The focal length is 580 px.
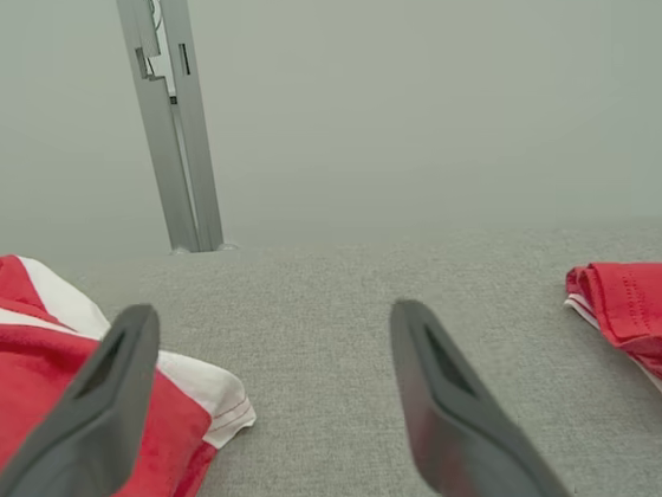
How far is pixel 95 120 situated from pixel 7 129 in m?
0.119

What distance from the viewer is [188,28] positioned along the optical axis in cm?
67.3

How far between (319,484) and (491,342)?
0.137m

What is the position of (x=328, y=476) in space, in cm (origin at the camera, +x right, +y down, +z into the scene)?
(-0.1, 9.9, 25.1)

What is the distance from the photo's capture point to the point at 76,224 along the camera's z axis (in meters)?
0.768

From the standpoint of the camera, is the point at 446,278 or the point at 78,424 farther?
the point at 446,278

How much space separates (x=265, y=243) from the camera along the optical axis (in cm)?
79.7

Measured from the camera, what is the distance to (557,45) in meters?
0.707

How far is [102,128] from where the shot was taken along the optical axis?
2.343ft

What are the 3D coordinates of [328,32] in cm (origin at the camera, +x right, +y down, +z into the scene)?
(-0.4, -24.8, 68.5)

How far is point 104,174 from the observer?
0.741 m

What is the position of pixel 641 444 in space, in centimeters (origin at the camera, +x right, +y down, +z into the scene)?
(13.4, 8.6, 26.7)

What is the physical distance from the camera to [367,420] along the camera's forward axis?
11.06 inches

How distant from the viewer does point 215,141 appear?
73.2 cm

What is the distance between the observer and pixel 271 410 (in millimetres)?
287

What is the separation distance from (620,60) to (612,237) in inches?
13.60

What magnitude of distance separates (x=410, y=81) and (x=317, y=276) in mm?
379

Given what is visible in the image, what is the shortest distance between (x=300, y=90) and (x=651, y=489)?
57.0 centimetres

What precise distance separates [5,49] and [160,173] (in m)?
0.237

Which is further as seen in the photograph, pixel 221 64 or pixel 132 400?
pixel 221 64

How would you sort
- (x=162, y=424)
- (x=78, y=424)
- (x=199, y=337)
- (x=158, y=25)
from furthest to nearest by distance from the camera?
(x=158, y=25) > (x=199, y=337) > (x=162, y=424) > (x=78, y=424)

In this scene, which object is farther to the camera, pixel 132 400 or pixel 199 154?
pixel 199 154

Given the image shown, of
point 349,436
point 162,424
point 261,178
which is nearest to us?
point 162,424
